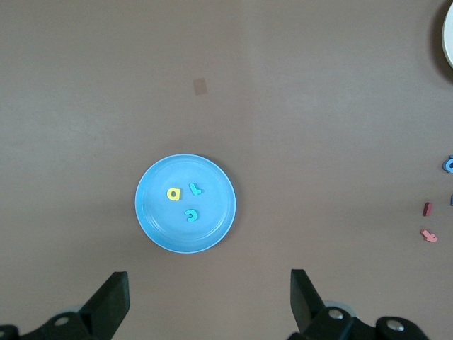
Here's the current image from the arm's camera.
[request] The blue plate at (185, 195): how wide?
[reply] Roughly 0.198 metres.
[request] How far does the blue plate at (185, 195) lie from the point of view of this shot?
[reply] Roughly 0.555 metres.
